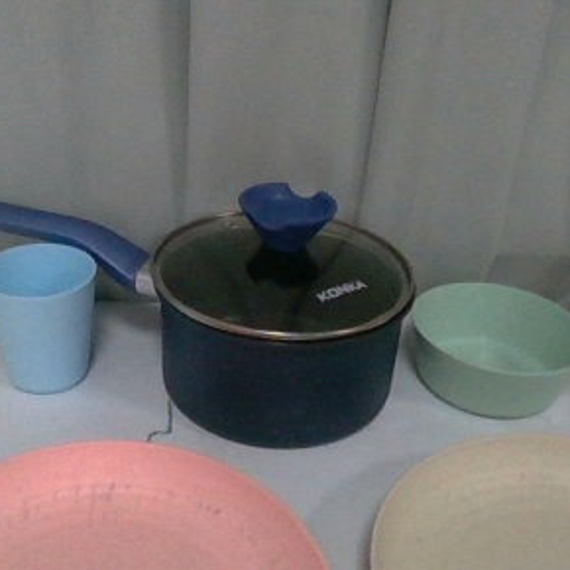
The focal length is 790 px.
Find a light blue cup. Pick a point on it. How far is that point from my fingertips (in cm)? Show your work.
Where the fingertips would meet: at (265, 475), depth ~ 10.2 cm
Light blue cup: at (59, 333), depth ~ 51.6 cm
Forward = object depth - fingertip depth = 51.6 - 10.2 = 41.4 cm
Right of the fingertips ~ -9.8 cm
Down from the fingertips ~ -0.6 cm
Total distance = sqrt(forward**2 + right**2 + down**2) = sqrt(41.4**2 + (-9.8)**2 + (-0.6)**2) = 42.5 cm
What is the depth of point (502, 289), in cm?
59.4
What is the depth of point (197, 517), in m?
0.44
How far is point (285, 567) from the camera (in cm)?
39.9
